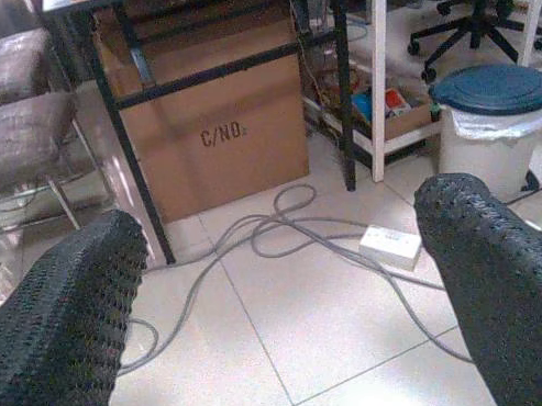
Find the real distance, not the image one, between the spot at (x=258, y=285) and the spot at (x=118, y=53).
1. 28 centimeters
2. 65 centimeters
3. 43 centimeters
2. 65 centimeters
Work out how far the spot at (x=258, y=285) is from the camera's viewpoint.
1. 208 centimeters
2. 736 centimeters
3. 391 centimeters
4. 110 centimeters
4. 110 centimeters
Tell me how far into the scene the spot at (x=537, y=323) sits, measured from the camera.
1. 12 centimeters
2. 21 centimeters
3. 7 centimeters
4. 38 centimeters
3. 7 centimeters
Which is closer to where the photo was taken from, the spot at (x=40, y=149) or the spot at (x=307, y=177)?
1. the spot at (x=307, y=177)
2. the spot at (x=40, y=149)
2. the spot at (x=40, y=149)
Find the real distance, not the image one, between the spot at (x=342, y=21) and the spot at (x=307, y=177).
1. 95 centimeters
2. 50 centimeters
2. 50 centimeters
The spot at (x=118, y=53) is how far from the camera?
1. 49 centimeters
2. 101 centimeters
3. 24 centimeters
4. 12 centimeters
2. 101 centimeters
